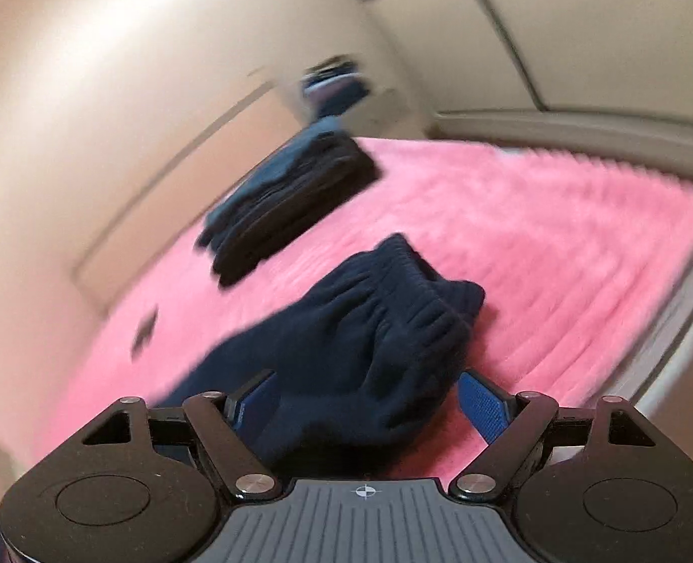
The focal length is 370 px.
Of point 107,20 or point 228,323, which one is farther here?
point 107,20

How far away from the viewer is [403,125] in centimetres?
201.7

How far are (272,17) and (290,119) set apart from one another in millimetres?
601

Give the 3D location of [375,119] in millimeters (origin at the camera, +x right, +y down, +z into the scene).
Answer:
(156, -895, 1961)

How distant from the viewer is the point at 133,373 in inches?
19.40

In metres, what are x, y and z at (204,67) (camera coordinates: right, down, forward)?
(-0.745, -1.110, 1.641)

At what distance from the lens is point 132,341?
23.35 inches

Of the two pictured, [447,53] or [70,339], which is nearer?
[70,339]

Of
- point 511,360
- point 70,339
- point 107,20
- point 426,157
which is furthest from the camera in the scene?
point 107,20

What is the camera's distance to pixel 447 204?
1.417 ft

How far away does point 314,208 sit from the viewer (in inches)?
23.83

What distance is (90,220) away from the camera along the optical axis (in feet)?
5.64

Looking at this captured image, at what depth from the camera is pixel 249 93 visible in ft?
5.78

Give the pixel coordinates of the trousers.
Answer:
(380, 299)

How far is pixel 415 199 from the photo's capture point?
486 mm

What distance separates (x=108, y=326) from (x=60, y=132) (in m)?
1.54

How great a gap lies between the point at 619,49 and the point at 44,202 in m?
2.67

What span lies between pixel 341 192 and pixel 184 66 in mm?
1630

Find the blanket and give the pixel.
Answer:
[542,238]
